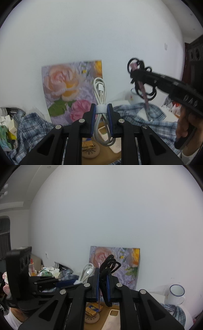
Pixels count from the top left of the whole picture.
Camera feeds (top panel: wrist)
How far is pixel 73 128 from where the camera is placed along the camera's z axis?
0.065 metres

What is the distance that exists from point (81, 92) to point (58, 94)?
114 mm

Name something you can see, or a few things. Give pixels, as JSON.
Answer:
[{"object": "plaid cloth", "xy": [32, 127]}]

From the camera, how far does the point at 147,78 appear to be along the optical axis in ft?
0.325

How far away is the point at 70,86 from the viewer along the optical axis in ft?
1.104

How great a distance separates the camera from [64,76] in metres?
0.323

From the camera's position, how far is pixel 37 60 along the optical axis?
0.907 feet

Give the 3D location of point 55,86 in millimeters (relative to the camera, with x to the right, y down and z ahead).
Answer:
(-209, 2, 313)

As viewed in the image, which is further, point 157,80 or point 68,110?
point 68,110

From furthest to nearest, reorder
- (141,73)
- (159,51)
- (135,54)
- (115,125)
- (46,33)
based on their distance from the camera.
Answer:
(159,51), (135,54), (46,33), (141,73), (115,125)

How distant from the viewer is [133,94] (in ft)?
1.590

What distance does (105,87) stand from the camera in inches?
5.56

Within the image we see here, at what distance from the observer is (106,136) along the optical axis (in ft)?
0.922

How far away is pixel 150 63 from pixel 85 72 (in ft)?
2.052

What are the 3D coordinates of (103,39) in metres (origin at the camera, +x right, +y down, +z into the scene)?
(0.010, -0.260, 0.387)

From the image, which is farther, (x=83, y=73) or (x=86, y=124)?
(x=83, y=73)

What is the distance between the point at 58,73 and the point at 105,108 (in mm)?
298

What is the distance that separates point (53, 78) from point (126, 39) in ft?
1.639
